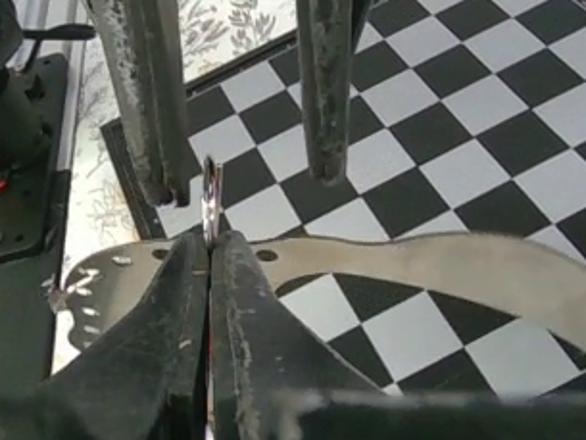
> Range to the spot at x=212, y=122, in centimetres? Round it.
53 centimetres.
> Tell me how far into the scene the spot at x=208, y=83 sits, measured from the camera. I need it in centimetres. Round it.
56 centimetres.
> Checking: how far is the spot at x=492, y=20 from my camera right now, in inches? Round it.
21 inches.
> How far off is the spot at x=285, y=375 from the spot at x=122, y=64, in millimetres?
70 millimetres.
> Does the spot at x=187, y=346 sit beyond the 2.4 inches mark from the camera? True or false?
True.
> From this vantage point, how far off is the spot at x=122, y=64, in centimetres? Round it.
13 centimetres.
